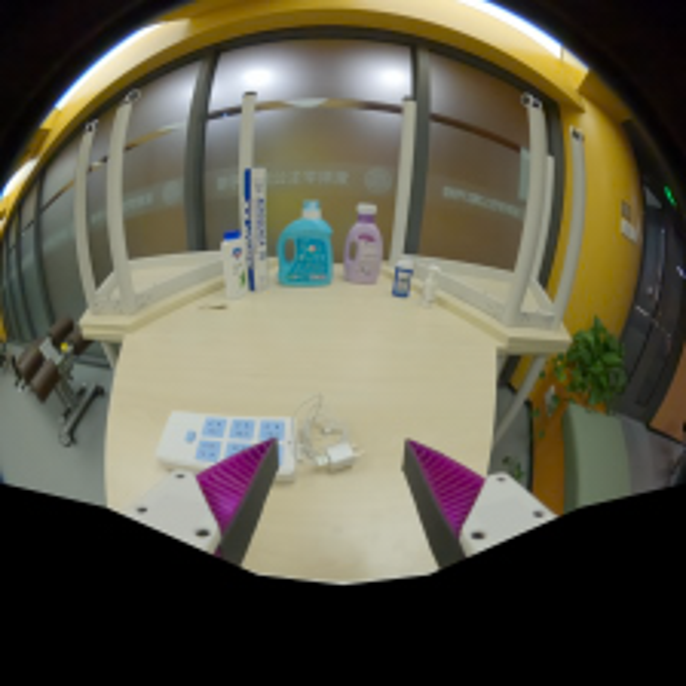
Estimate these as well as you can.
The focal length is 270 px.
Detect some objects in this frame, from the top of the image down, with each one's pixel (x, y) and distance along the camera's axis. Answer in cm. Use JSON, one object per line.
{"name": "blue and white box", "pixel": [255, 234], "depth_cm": 71.7}
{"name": "small white bottle", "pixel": [231, 246], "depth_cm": 68.1}
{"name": "blue detergent bottle", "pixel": [313, 267], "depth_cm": 83.6}
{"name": "purple detergent bottle", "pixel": [365, 267], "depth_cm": 87.4}
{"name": "small blue bottle", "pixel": [405, 267], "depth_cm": 78.7}
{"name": "small white bottle", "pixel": [430, 286], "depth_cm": 76.0}
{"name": "white charger with cable", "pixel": [316, 427], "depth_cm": 39.3}
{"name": "white power strip", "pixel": [194, 442], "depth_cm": 30.7}

